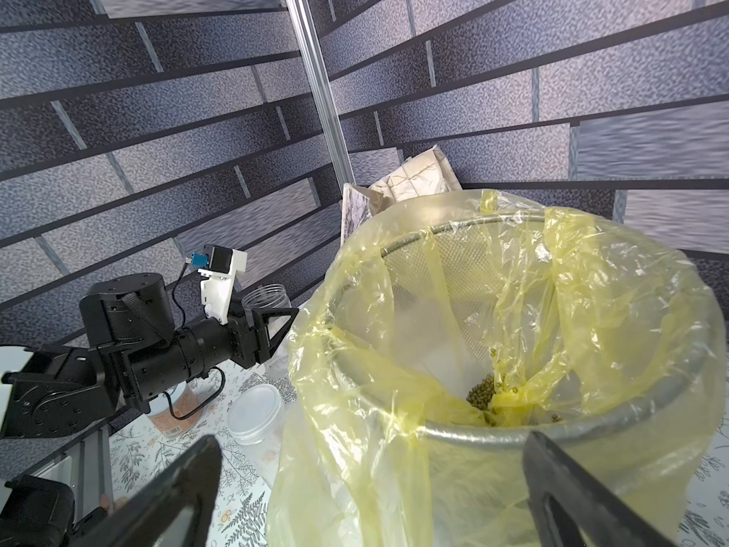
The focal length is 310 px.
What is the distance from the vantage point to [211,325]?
38.3 cm

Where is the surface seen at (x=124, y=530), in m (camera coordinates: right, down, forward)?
(-0.048, 0.048, 0.061)

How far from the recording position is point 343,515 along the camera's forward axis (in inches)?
6.09

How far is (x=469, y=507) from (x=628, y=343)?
0.526ft

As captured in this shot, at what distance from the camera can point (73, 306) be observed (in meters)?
0.568

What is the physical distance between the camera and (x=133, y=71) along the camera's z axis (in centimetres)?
55.8

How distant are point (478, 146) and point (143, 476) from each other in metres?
0.800

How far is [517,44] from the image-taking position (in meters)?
0.471

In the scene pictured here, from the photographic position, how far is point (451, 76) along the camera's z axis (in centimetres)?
56.3

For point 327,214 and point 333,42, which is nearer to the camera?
point 333,42

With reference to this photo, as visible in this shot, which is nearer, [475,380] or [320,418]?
[320,418]

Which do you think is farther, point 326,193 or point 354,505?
point 326,193

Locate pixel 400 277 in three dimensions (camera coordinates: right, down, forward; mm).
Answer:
(38, 4, 319)

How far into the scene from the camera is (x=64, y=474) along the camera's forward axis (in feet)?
1.796

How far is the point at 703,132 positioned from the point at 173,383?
0.698 meters

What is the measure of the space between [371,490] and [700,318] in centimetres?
18.1

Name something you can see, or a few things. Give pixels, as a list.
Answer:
- grey mesh bucket [452,260]

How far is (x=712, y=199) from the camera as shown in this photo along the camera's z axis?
0.395 m
